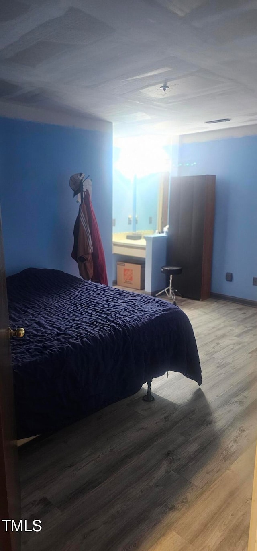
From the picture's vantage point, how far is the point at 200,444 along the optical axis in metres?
2.06

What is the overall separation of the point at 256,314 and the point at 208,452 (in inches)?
109

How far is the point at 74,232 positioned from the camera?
148 inches

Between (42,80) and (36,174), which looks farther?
(36,174)

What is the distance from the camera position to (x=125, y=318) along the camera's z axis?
2348 mm

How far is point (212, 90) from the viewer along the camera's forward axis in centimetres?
289

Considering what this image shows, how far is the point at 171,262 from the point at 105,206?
4.70 feet

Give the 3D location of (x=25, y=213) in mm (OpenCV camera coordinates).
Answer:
(-1036, -620, 3527)

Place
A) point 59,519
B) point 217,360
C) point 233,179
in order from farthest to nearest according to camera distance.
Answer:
point 233,179
point 217,360
point 59,519

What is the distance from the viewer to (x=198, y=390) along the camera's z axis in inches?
105

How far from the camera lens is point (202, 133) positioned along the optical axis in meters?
4.99

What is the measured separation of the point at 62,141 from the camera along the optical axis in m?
3.78

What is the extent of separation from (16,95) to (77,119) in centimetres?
96

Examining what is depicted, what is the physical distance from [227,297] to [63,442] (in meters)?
3.53

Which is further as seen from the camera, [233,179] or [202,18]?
[233,179]

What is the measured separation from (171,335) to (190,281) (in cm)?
273

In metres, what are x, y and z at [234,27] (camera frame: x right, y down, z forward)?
(0.55, -1.28, 1.81)

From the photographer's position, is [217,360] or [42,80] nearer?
[42,80]

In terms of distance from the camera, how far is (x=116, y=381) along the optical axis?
2102 millimetres

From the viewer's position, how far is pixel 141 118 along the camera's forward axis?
13.0 feet

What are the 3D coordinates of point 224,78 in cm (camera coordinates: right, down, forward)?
(71, -146, 259)

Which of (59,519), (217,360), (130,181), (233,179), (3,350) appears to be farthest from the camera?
(130,181)

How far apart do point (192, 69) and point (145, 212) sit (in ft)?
11.9
